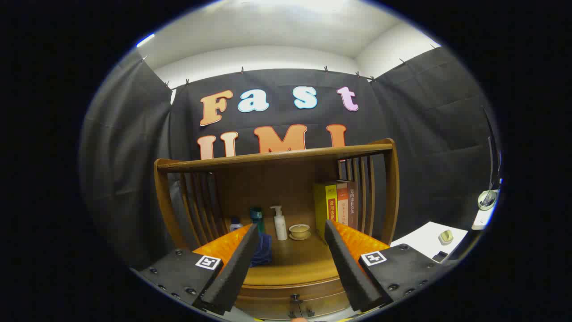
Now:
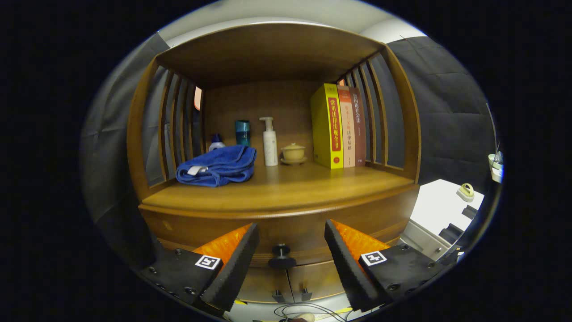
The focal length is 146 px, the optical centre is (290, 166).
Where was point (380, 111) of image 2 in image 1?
[370, 212]
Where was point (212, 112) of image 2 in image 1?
[228, 197]
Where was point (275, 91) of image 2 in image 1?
[281, 176]
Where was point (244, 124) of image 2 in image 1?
[257, 213]
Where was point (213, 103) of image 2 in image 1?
[227, 189]
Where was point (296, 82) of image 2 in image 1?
[300, 166]
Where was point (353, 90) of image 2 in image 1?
[351, 185]
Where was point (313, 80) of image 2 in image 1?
[317, 164]
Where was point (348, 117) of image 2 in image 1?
[344, 211]
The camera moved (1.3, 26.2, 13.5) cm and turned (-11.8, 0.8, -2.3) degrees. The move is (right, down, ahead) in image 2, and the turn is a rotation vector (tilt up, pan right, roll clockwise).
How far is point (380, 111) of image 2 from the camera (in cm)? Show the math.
In image 1: (370, 212)
Lens distortion: too large to triangulate
Depth by eye ≈ 30.8 cm
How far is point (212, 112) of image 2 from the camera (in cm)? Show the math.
In image 1: (228, 197)
Lens distortion: too large to triangulate
Depth by eye ≈ 49.7 cm
